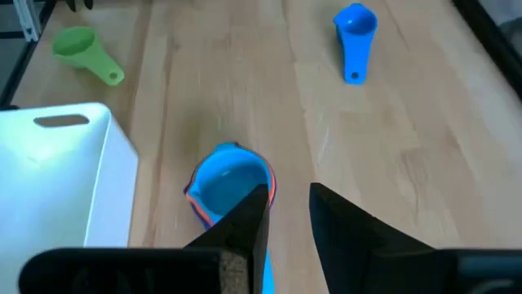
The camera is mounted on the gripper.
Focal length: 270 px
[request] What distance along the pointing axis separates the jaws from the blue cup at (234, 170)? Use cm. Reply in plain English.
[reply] The approach-axis offset between the TCP and the blue cup at (234, 170) is 15.7 cm.
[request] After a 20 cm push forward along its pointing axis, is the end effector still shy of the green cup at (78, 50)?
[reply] yes
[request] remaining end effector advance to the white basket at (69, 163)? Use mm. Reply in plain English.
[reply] Looking down the gripper's axis, the fingertips are behind the white basket at (69, 163) by 206 mm.
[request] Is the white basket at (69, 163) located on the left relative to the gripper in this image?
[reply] yes
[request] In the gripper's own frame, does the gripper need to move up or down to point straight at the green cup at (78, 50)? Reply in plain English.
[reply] To aim directly at the green cup at (78, 50), the end effector must shift, in its own frame, up.
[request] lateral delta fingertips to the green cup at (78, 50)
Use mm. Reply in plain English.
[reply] The arm's lateral step to align the jaws with the green cup at (78, 50) is 289 mm left.
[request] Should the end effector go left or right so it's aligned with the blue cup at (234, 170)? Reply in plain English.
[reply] Horizontally, the blue cup at (234, 170) is offset from the gripper to the left.
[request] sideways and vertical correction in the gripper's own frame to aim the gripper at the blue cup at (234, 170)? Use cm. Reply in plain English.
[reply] The in-plane displacement from the gripper axis to the blue cup at (234, 170) amounts to 4.0 cm left and 6.3 cm down.
